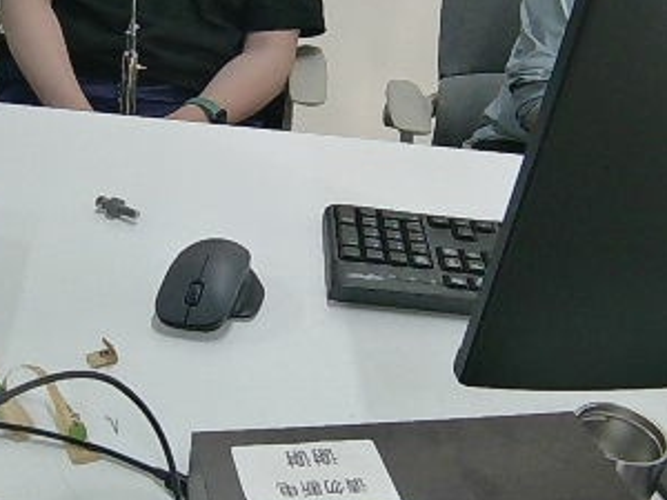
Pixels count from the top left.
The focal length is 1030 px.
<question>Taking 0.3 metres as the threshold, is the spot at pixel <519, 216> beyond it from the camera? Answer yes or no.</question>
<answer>yes</answer>
